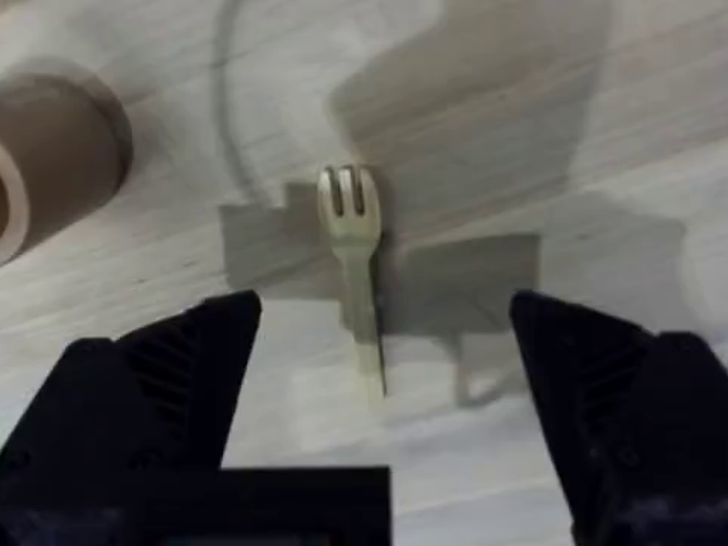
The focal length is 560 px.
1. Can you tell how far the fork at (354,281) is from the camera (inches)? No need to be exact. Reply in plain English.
From the lens, the fork at (354,281) is about 9 inches away.
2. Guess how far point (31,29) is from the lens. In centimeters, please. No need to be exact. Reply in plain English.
In camera coordinates, point (31,29) has a depth of 21 centimeters.
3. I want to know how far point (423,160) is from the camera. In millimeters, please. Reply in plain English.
From the viewpoint of this photo, point (423,160) is 217 millimeters away.
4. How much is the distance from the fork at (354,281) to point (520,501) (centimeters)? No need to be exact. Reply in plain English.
The estimated distance from point (520,501) to the fork at (354,281) is 15 centimeters.
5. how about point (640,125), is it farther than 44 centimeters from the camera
no
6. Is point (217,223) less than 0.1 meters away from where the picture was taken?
no
